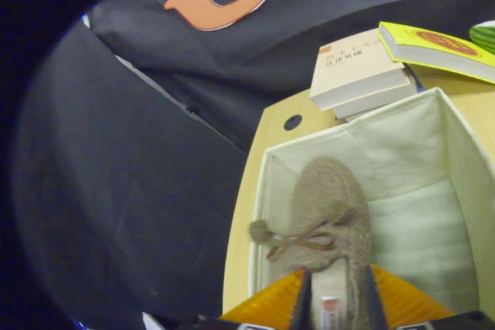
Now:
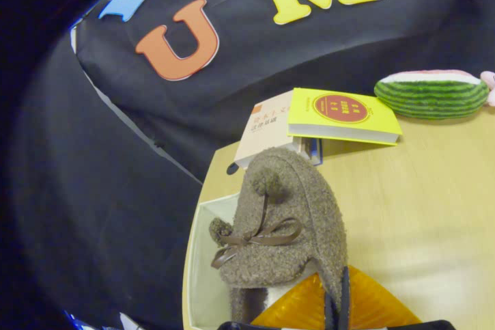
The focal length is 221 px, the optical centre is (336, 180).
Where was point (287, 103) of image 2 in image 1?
[372, 37]
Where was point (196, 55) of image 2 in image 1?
[242, 0]
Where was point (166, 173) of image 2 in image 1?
[200, 143]
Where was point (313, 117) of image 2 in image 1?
[424, 43]
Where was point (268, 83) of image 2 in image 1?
[332, 27]
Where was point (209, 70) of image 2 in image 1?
[258, 14]
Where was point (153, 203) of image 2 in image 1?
[185, 178]
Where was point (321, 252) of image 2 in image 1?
moved
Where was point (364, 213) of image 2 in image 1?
out of view
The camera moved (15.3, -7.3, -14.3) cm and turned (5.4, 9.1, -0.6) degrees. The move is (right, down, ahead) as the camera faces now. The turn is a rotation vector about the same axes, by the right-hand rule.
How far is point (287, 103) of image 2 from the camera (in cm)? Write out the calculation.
In image 1: (372, 37)
Lens distortion: too large to triangulate
Estimated depth ≈ 56.5 cm
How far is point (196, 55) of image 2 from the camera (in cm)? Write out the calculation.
In image 1: (242, 0)
Lens distortion: too large to triangulate
Estimated depth ≈ 50.3 cm
